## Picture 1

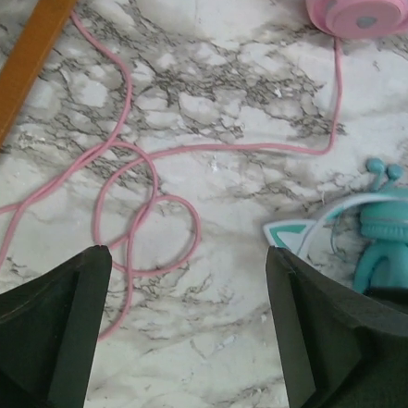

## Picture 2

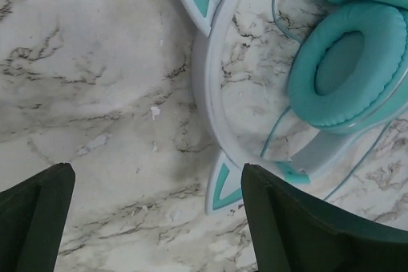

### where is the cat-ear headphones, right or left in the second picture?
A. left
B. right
B.

